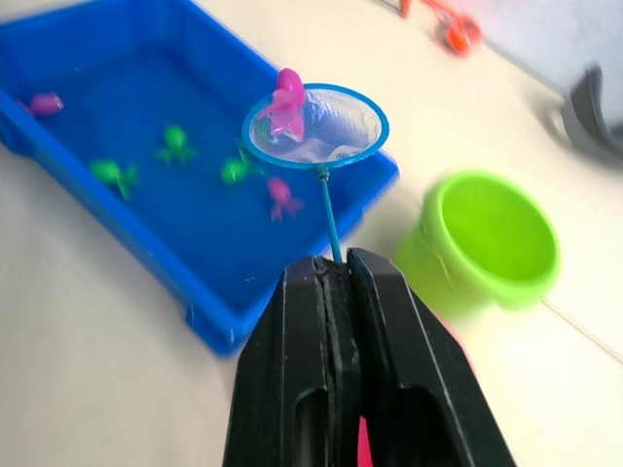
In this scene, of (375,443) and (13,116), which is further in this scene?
(13,116)

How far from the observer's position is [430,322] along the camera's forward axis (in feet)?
0.212

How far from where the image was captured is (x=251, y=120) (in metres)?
0.209

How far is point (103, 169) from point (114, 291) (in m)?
0.099

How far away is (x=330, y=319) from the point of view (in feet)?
0.221

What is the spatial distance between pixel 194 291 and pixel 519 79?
1.940 feet

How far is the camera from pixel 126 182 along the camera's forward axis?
0.303 m

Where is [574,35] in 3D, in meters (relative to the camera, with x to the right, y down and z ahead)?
(0.407, -0.301, 0.579)

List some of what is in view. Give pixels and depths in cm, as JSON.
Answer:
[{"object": "pink fish", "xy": [286, 104], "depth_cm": 20.4}]

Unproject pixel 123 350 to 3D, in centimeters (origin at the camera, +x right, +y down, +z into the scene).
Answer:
(-12.5, 8.0, 25.0)

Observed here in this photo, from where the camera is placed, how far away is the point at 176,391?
24.6 cm

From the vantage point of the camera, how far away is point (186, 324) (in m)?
0.266

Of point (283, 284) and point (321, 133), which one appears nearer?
point (283, 284)

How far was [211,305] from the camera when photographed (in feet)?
0.759

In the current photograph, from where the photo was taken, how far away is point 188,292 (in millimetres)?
233

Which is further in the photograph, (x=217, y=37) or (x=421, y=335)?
(x=217, y=37)

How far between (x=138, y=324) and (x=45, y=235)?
97 mm

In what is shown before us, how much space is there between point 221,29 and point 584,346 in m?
0.445
